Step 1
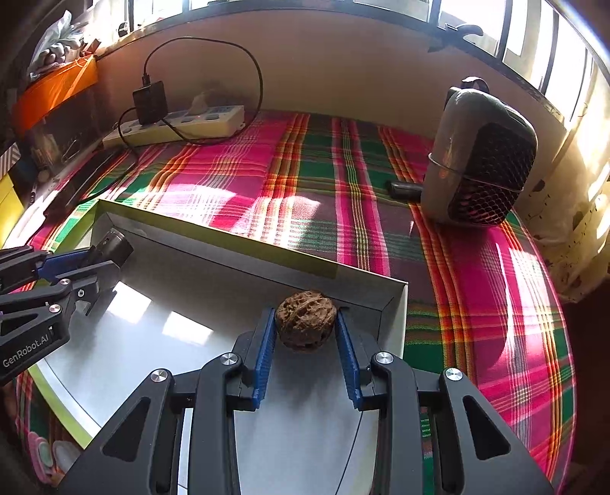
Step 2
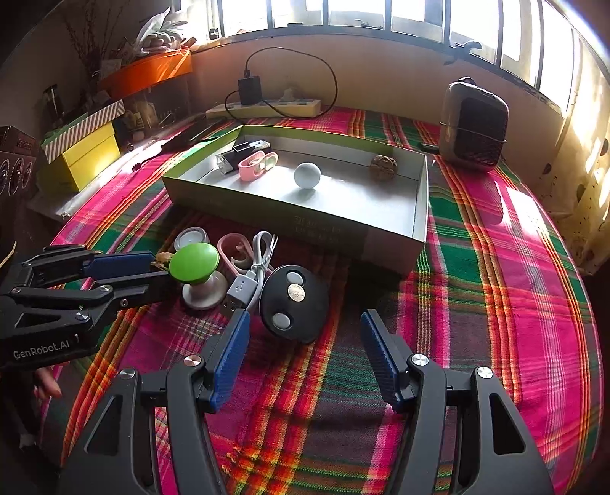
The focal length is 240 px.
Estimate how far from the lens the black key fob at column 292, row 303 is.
12.6 centimetres.
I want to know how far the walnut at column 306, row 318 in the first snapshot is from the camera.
10.5 centimetres.
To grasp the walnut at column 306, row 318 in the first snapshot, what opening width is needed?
2.9 centimetres.
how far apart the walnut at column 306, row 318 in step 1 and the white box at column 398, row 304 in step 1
4.8 centimetres.
